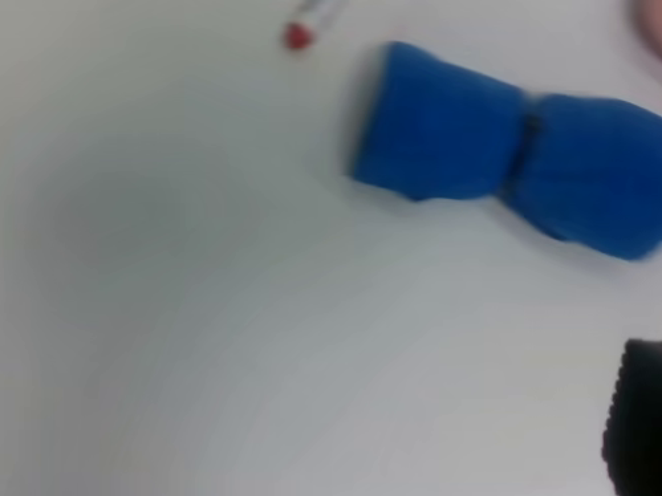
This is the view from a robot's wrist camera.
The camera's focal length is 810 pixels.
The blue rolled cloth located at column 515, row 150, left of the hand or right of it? Confirmed: right.
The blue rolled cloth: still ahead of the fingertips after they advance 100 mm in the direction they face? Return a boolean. True
